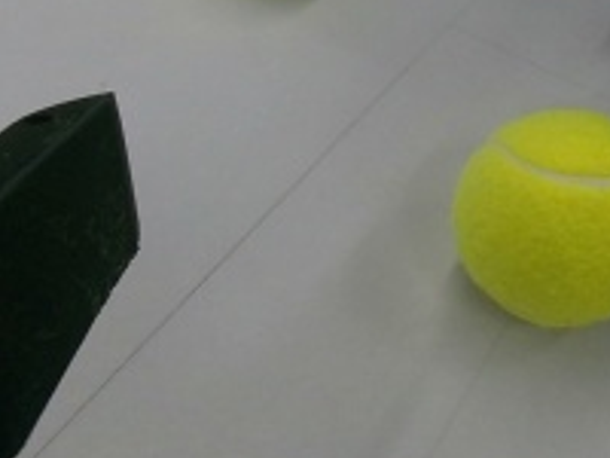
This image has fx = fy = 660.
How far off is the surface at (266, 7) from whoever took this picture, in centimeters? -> 31.3 centimeters
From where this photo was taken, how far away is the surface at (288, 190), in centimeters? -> 25.0 centimeters
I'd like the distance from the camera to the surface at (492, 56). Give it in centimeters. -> 29.1 centimeters
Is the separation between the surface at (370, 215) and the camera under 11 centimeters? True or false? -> false
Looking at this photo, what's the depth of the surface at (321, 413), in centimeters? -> 20.2 centimeters
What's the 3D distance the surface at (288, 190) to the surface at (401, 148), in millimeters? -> 49 millimeters
